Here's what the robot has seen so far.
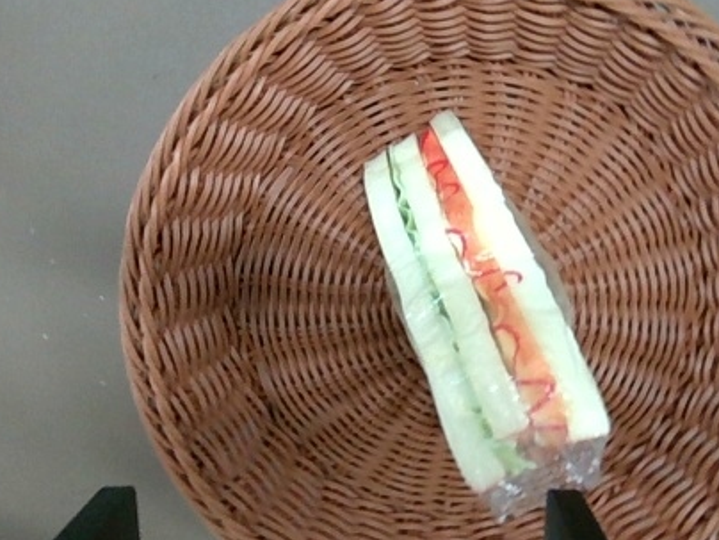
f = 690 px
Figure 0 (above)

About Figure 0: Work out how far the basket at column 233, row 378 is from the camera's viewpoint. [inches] 12.9 inches.
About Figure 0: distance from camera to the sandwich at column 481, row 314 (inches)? 9.0 inches.
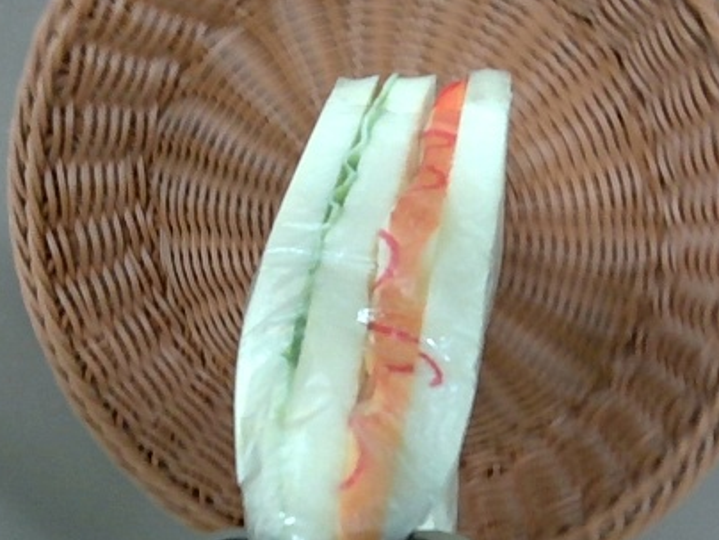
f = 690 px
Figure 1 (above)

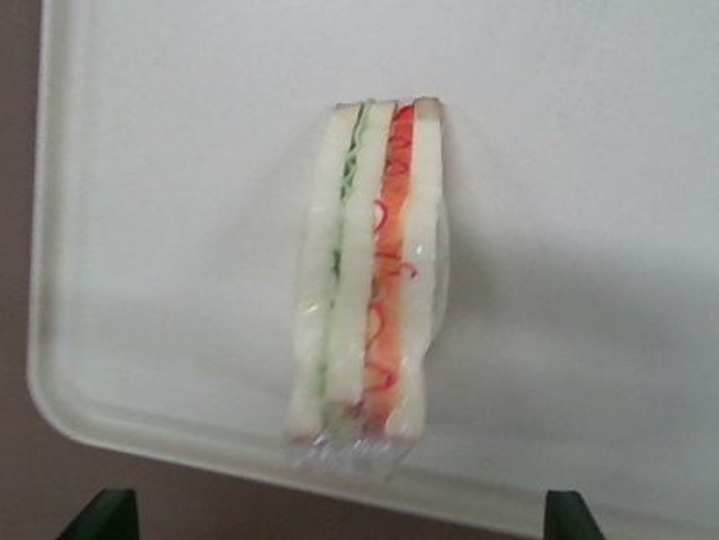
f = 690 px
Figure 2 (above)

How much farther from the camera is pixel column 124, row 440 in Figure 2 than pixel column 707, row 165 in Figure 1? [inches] 4.7 inches.
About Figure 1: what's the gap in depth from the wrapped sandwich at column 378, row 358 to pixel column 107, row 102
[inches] 6.1 inches.
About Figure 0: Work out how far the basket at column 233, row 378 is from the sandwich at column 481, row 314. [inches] 5.7 inches.
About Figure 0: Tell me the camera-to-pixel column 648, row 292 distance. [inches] 12.2 inches.
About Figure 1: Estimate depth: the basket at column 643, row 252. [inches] 10.6 inches.
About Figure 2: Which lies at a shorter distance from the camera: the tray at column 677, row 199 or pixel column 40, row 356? The tray at column 677, row 199.
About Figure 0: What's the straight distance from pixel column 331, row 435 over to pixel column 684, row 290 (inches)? 7.1 inches.
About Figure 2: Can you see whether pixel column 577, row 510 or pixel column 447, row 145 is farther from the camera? Pixel column 447, row 145.
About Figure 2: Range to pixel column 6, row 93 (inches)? 12.9 inches.
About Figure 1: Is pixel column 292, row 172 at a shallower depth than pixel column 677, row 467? Nope.
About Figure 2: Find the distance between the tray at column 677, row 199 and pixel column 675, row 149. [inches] 0.9 inches.
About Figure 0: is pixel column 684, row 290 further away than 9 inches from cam Yep.
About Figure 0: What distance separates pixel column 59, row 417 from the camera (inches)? 14.1 inches.
